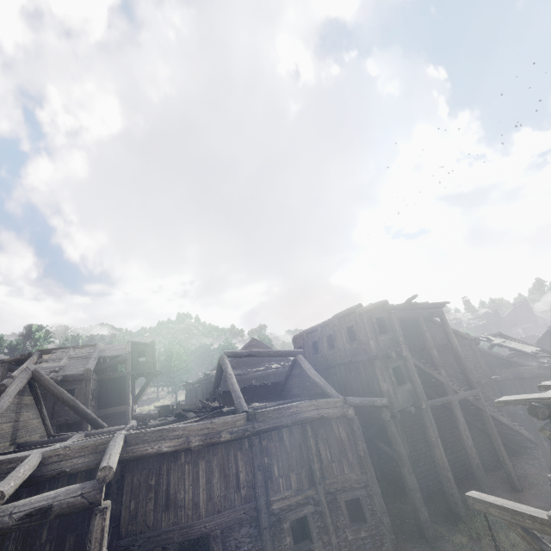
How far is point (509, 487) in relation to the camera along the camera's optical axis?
15.2 m

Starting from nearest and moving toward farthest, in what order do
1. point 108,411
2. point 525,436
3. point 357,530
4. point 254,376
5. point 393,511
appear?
1. point 357,530
2. point 393,511
3. point 525,436
4. point 108,411
5. point 254,376

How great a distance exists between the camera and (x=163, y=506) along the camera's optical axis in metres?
9.12

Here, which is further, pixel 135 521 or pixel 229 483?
pixel 229 483

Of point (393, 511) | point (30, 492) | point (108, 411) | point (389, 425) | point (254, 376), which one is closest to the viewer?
point (30, 492)

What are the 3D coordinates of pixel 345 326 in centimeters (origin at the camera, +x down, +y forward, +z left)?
(317, 1706, -435)

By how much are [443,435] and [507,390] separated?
9762 millimetres

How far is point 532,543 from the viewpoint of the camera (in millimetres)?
3676

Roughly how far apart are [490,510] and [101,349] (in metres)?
28.3

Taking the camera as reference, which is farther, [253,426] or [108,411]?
[108,411]

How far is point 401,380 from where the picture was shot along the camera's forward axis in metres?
15.4

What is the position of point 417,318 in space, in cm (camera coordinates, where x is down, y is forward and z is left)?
(277, 1755, -902)

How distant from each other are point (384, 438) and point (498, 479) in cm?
667

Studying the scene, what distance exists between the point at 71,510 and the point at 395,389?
542 inches

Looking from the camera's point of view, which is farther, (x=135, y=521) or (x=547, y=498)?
(x=547, y=498)

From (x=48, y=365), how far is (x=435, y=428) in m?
27.1

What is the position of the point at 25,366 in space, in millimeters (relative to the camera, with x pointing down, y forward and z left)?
(6996, 21219, 19263)

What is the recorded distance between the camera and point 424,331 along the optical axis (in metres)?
17.1

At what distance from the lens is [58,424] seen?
1980 centimetres

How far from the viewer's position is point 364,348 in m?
15.7

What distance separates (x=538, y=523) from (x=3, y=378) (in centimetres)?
3251

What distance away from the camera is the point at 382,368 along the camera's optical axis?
15.0m

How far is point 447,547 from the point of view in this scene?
11148 mm
